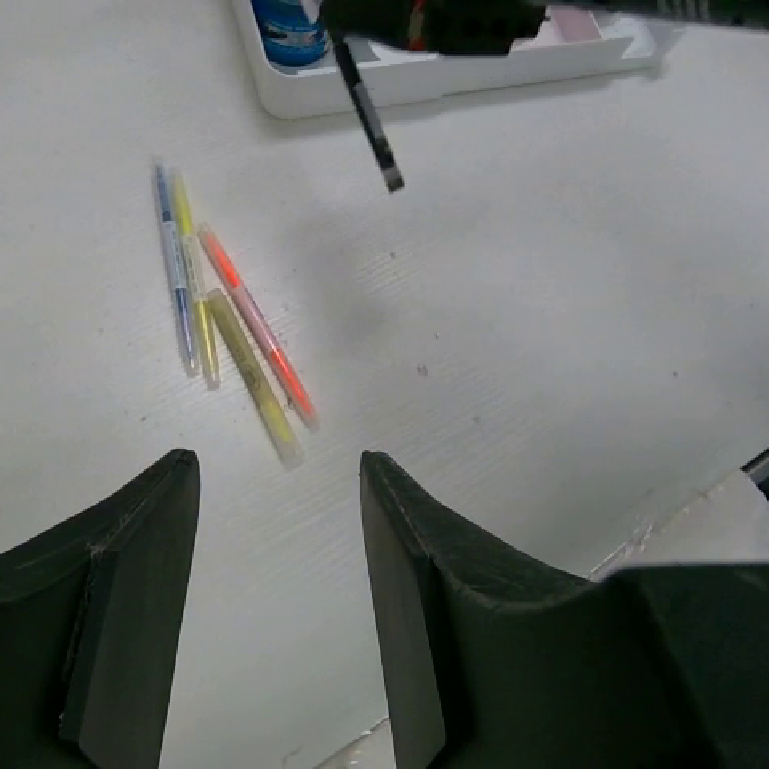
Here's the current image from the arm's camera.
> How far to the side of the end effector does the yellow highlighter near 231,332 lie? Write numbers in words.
left: four centimetres
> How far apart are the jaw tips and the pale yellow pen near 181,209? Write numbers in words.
thirty centimetres
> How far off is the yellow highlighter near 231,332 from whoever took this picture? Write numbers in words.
thirty-eight centimetres
